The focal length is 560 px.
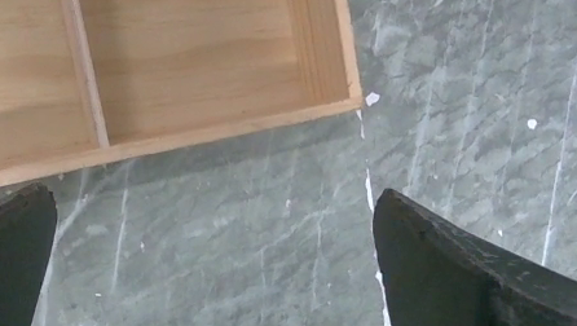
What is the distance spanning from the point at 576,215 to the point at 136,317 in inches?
10.92

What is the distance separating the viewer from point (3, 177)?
7.47 inches

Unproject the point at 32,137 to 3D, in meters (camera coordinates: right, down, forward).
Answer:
(-0.111, -0.011, 0.234)

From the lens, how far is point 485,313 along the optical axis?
3.45 inches

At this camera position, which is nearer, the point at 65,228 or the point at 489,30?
the point at 65,228

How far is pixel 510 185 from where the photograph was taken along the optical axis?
0.348 metres

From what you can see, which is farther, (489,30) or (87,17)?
(489,30)

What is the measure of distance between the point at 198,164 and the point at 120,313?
0.259 feet

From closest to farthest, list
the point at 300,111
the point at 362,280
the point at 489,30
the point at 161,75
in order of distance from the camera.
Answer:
the point at 300,111
the point at 161,75
the point at 362,280
the point at 489,30

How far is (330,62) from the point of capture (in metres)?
0.254

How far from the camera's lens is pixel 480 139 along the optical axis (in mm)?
337

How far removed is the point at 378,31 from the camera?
304mm

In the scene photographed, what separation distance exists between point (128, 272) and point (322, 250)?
0.333ft

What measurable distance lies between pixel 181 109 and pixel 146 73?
23mm

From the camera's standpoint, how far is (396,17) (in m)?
0.309

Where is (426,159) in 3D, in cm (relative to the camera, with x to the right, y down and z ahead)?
(7.6, -0.2, 32.3)

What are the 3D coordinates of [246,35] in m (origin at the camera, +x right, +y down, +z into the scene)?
(-0.021, -0.063, 0.270)

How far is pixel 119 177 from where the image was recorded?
10.05 inches

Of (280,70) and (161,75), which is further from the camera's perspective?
(280,70)

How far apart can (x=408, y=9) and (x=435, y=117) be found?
62mm

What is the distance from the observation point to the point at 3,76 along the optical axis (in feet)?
0.745

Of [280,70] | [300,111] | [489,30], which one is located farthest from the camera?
[489,30]

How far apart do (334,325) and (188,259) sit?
90mm
